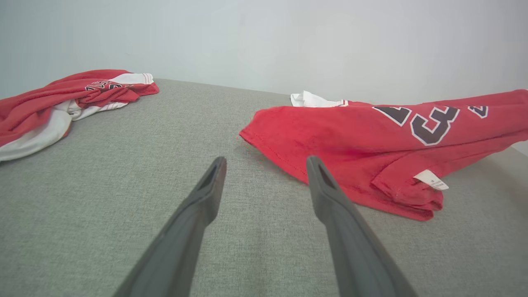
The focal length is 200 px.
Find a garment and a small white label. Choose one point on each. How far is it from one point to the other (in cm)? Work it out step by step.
Garment: at (376, 142), depth ≈ 23.9 cm
Small white label: at (426, 175), depth ≈ 23.0 cm
Offset in the image plane ≈ 6.9 cm
Depth offset = 23.9 - 23.0 = 0.9 cm
Distance = √(offset in the image plane² + depth offset²) = √(6.9² + 0.9²) = 7.0 cm
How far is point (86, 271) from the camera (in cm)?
14.0
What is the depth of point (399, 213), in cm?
21.6
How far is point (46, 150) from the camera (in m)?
0.212
